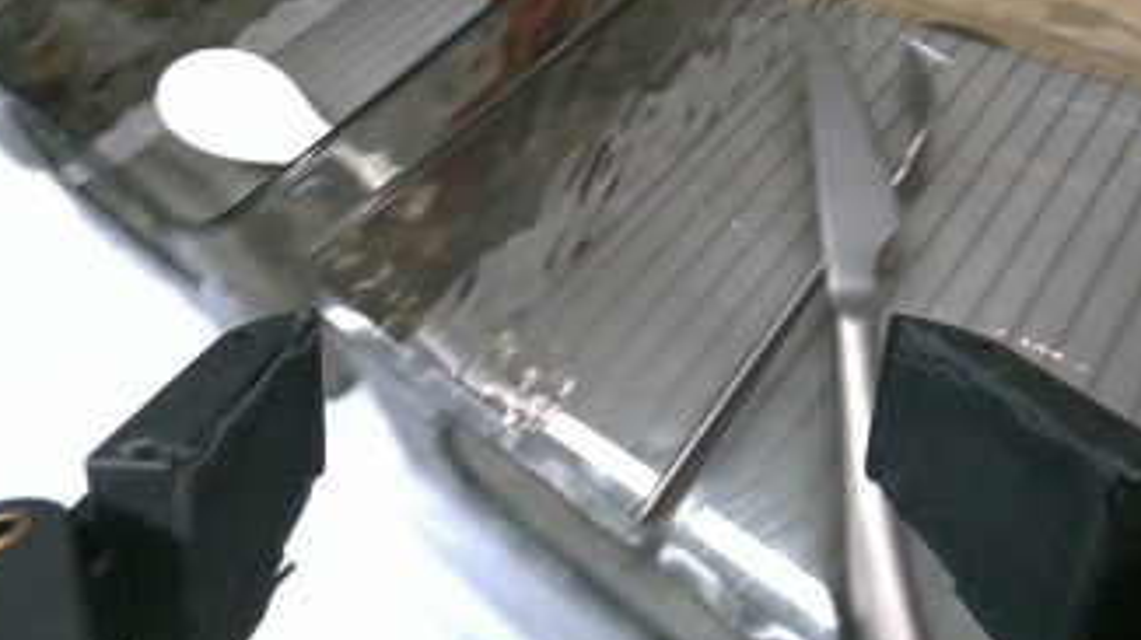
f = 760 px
- How much jaw opening does the blade require, in cm?
= 2.1
- Please report the distance between the lens and the blade. Measure in cm.
= 23.3
